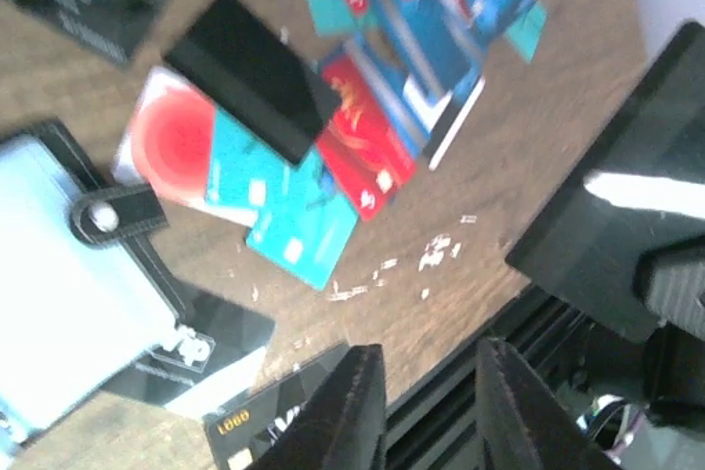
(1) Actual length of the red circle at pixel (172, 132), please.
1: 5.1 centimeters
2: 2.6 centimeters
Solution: 1
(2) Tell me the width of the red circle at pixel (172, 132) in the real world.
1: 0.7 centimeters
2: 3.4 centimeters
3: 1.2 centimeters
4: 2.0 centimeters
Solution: 2
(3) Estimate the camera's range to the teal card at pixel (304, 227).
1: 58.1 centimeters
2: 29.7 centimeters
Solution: 2
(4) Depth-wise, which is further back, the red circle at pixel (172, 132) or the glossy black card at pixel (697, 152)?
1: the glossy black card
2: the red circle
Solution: 2
